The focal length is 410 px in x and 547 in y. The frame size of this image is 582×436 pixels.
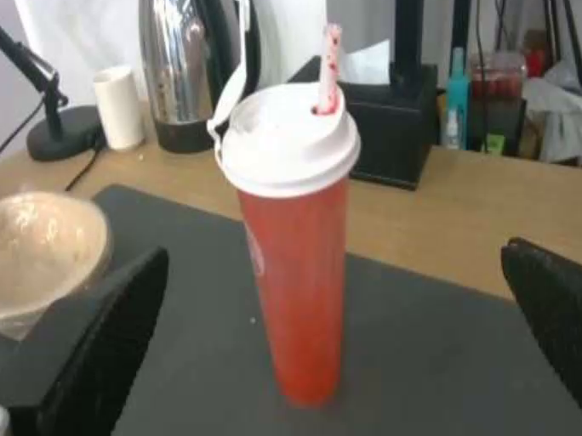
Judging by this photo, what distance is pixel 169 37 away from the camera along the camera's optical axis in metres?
0.642

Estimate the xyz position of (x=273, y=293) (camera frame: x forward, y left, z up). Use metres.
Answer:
(0.290, 0.012, -0.040)

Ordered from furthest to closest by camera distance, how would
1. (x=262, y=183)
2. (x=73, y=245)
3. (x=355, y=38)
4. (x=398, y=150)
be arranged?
1. (x=355, y=38)
2. (x=398, y=150)
3. (x=73, y=245)
4. (x=262, y=183)

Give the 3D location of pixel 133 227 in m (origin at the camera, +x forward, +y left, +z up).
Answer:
(0.563, 0.215, -0.010)

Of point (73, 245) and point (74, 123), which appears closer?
point (73, 245)

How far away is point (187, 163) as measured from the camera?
26.83 inches

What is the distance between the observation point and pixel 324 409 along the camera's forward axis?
13.67 inches

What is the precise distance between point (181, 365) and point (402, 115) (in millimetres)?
352

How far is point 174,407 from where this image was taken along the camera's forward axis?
362 millimetres

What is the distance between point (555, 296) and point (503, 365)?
30.1 centimetres

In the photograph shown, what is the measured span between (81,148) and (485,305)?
2.263ft

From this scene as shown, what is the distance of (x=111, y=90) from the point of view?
69.1 centimetres

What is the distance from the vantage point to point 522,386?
0.344 metres

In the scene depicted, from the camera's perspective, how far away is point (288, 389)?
0.350m

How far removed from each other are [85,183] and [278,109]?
0.516 meters

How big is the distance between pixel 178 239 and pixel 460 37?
97.5 centimetres

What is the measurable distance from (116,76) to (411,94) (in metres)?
0.509

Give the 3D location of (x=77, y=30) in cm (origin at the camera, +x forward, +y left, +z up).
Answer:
(97.0, 50.2, 33.2)

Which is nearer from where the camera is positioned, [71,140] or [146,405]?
[146,405]

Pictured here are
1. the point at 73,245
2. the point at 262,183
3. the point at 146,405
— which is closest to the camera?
the point at 262,183

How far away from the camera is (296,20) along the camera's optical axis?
0.685 m

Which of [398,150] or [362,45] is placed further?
[362,45]

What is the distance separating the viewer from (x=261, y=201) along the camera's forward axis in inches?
9.76
